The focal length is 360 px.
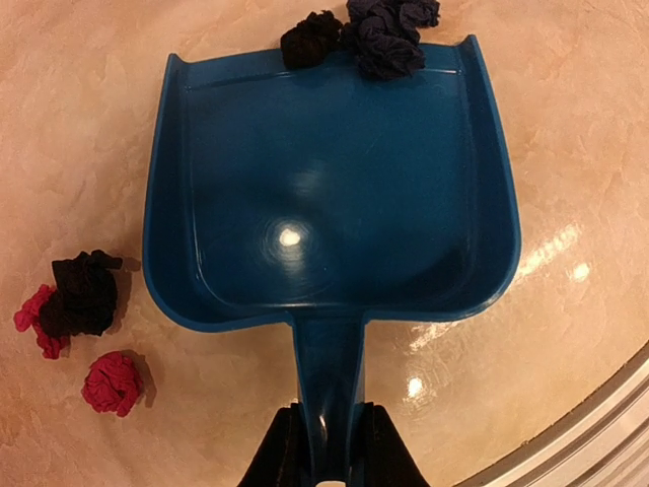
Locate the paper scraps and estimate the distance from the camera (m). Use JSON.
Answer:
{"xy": [86, 294], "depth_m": 0.121}

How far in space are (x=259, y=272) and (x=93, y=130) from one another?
4.13 inches

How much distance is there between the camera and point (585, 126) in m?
0.126

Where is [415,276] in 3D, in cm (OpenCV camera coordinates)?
(3.1, 1.1, 12.2)

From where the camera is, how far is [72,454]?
141mm

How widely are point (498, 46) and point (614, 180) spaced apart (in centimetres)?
8.1

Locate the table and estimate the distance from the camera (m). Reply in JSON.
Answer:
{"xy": [588, 122], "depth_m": 0.126}

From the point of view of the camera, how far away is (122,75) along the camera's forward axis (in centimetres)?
13.5

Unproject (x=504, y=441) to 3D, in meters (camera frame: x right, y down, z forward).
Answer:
(0.081, 0.089, 0.131)

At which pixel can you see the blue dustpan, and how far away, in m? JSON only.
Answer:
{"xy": [325, 203], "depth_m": 0.126}

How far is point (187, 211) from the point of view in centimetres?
12.7

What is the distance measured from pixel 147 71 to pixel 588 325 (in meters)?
0.228

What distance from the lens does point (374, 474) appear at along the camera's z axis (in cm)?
6.5

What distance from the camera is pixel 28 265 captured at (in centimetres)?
13.9

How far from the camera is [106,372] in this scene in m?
0.120

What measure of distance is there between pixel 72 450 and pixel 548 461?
0.251 m

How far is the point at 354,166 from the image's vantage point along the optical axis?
0.126 m
